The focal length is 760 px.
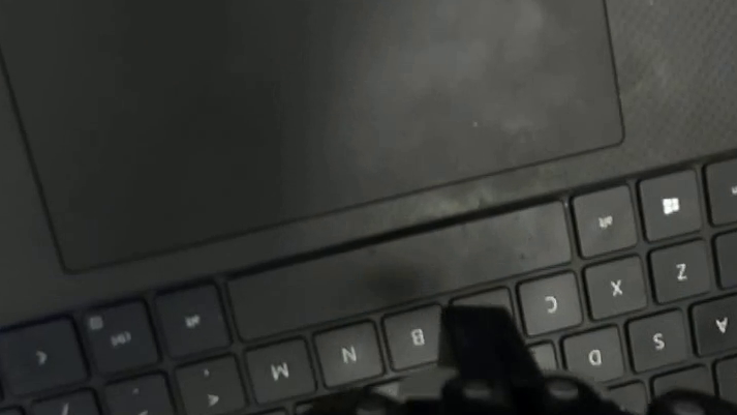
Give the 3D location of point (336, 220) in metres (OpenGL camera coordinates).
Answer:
(-0.008, -0.004, -0.196)

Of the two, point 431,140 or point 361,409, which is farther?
point 431,140

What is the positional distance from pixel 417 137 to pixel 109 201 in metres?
0.08

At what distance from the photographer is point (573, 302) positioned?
8.14 inches

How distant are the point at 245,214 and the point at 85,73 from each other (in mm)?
51

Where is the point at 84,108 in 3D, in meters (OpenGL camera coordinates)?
(-0.069, 0.024, -0.184)

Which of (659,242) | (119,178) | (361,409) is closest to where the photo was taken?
(361,409)

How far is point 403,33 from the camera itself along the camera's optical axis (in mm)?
194

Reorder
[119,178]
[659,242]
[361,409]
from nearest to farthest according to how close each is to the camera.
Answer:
[361,409]
[119,178]
[659,242]

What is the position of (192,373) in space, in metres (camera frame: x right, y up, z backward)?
(-0.046, -0.043, -0.193)

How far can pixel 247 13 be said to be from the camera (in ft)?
0.62

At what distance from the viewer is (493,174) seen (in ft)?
0.66

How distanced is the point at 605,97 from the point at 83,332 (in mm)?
148

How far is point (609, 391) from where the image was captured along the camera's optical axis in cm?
21.1

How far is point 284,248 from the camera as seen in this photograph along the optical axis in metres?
0.19

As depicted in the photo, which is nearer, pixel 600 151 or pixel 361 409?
pixel 361 409

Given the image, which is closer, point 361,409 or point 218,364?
point 361,409

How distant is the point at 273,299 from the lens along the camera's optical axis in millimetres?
194

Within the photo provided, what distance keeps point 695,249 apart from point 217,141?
0.431 ft

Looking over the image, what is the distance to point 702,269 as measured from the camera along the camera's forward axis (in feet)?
0.69

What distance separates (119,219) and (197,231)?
2.0 cm

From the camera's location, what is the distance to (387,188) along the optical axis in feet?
0.65

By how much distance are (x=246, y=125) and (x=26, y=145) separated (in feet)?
0.18
